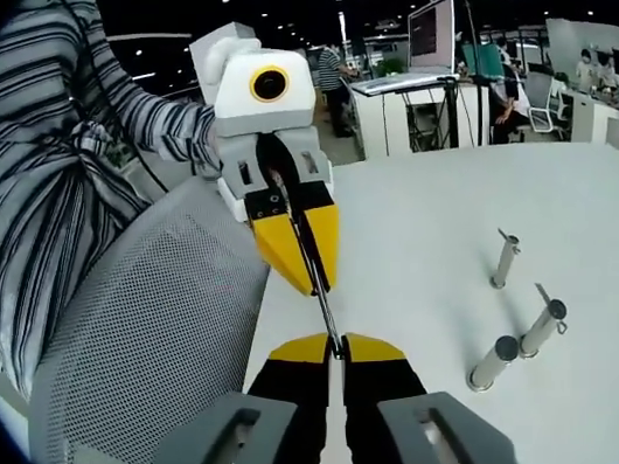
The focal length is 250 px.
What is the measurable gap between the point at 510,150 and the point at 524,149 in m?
0.06

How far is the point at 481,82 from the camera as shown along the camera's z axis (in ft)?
3.92

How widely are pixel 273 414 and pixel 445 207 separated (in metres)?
0.37

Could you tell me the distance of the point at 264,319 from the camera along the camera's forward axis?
258 millimetres

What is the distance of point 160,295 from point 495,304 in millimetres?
340

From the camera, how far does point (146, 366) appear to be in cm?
16.7

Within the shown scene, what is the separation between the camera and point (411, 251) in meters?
0.28

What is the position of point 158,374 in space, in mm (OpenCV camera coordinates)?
(-144, 134, 171)

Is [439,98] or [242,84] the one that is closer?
[242,84]

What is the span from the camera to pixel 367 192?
1.397 feet

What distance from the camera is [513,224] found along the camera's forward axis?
260mm

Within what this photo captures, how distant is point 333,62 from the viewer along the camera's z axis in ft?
9.19

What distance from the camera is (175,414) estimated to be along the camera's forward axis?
159 millimetres

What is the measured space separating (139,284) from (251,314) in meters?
0.14

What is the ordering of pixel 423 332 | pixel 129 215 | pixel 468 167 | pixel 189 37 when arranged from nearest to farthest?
1. pixel 423 332
2. pixel 129 215
3. pixel 468 167
4. pixel 189 37

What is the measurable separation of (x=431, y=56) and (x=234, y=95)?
69.3 centimetres

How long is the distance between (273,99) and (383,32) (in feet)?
16.52

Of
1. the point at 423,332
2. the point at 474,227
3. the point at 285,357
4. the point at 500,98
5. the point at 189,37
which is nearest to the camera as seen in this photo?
the point at 285,357

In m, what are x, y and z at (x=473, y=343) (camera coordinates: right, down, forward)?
(0.145, 0.101, 0.169)

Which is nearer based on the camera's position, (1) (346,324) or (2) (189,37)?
(1) (346,324)

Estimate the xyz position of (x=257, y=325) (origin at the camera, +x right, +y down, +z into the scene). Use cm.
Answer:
(-5.8, 10.2, 25.3)

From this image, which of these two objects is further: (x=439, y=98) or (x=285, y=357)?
(x=439, y=98)

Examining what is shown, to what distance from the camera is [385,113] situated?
1.82 m
